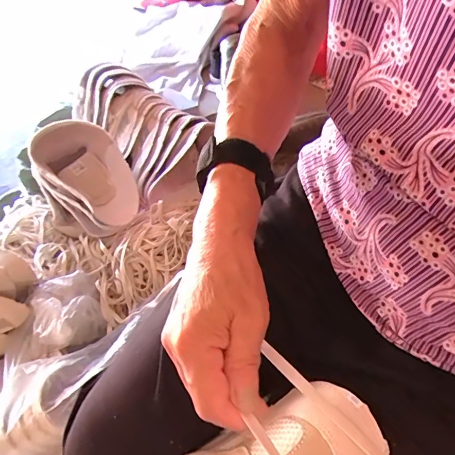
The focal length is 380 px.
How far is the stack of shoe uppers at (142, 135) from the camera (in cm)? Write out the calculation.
Edges: (73, 111), (198, 191)
Real span: about 32.4 cm
Span in the image = sqrt((198 - 73)^2 + (191 - 111)^2) = 148 px
Distance = focal length * real span / span in the image = 380 * 32.4 / 148 = 83.2 cm
